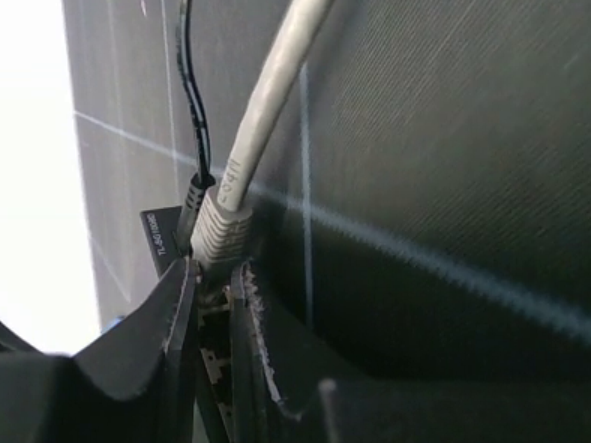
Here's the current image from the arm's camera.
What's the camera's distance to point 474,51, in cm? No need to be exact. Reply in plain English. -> From the lens, point 474,51 is about 8 cm away.
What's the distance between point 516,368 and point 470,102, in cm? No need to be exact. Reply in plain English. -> The estimated distance from point 470,102 to point 516,368 is 3 cm.
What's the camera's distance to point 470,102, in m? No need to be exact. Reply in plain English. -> From the lens, point 470,102 is about 0.08 m away.
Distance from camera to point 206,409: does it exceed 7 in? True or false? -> false
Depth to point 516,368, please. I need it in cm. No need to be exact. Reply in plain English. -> The depth of point 516,368 is 8 cm.
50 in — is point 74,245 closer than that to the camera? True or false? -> true
